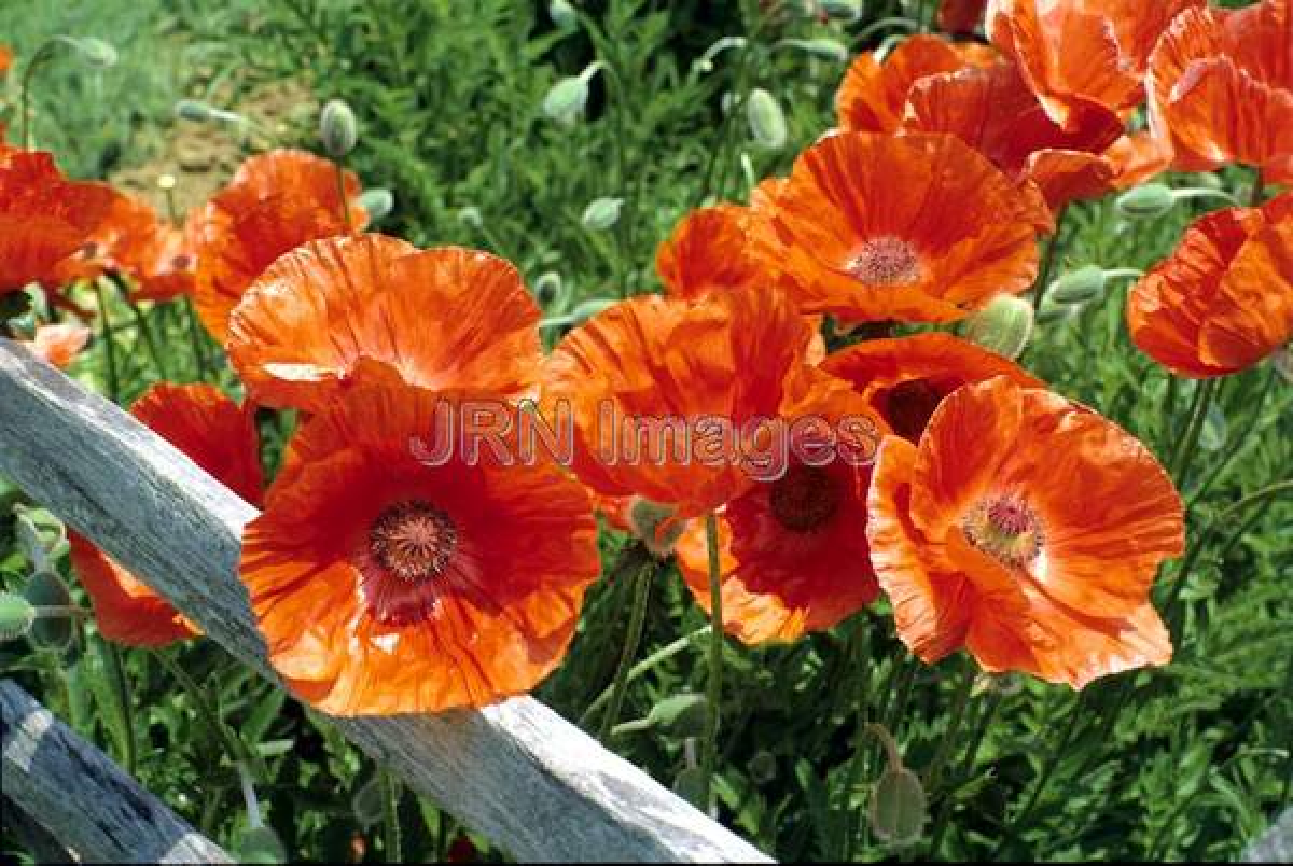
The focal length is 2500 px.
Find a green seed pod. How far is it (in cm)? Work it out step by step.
Pixel: (897, 806)
Endpoints: (897, 845), (899, 767)
Size in the image = sqrt((899 - 897)^2 + (845 - 767)^2) = 78 px
Physical size: about 2.8 cm
Distance = focal length * physical size / size in the image = 2500 * 2.8 / 78 = 89.7 cm
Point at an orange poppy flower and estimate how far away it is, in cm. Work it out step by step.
Pixel: (414, 565)
Endpoints: (246, 531), (582, 595)
Size in the image = sqrt((582 - 246)^2 + (595 - 531)^2) = 342 px
Physical size: about 11.3 cm
Distance = focal length * physical size / size in the image = 2500 * 11.3 / 342 = 82.6 cm
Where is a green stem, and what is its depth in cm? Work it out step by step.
Pixel: (712, 660)
Endpoints: (707, 808), (714, 513)
Size in the image = sqrt((714 - 707)^2 + (808 - 513)^2) = 295 px
Physical size: about 10.7 cm
Distance = focal length * physical size / size in the image = 2500 * 10.7 / 295 = 90.7 cm
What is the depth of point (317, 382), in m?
0.85
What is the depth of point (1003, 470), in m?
0.88
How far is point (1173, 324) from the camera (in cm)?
97.1
